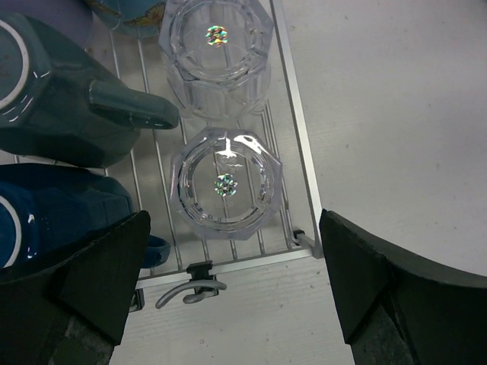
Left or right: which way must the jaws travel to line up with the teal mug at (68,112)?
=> left
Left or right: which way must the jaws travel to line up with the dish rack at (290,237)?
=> right
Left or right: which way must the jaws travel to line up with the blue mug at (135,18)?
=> left
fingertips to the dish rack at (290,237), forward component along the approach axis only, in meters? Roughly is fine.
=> 0.08 m
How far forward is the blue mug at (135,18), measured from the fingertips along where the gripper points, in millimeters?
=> 163 mm
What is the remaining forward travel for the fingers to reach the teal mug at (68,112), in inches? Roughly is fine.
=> 2 in
